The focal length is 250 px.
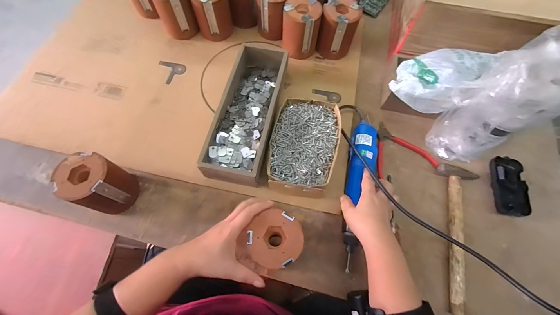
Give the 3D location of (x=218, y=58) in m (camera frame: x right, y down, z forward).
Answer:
(-0.142, -0.230, 0.582)

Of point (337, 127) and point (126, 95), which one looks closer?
point (337, 127)

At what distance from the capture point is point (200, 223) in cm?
43.9

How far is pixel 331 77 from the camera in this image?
0.562m

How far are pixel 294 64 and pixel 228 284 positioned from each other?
1.693 ft

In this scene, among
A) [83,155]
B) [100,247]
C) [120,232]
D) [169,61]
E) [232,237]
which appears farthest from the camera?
[100,247]

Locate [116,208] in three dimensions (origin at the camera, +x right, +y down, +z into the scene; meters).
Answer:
(-0.280, 0.087, 0.430)

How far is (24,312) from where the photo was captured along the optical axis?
54.8cm

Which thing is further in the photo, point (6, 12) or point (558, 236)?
point (6, 12)

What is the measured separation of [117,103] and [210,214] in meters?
0.308

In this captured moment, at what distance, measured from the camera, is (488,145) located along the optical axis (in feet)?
1.476

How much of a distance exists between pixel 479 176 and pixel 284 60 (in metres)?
0.440

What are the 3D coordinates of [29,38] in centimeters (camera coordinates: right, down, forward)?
(-69.5, -33.0, 69.7)

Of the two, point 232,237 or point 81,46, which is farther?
point 81,46

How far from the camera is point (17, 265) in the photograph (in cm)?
62.4

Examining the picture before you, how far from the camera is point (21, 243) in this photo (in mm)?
639

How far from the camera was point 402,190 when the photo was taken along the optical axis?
1.553 ft

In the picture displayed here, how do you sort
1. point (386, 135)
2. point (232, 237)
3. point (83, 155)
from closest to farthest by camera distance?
1. point (232, 237)
2. point (83, 155)
3. point (386, 135)

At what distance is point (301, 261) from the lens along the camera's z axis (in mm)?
432

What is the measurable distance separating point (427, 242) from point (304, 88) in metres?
0.378

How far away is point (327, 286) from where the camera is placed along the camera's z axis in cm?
41.5

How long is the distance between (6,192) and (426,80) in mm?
792

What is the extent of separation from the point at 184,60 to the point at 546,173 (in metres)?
0.776
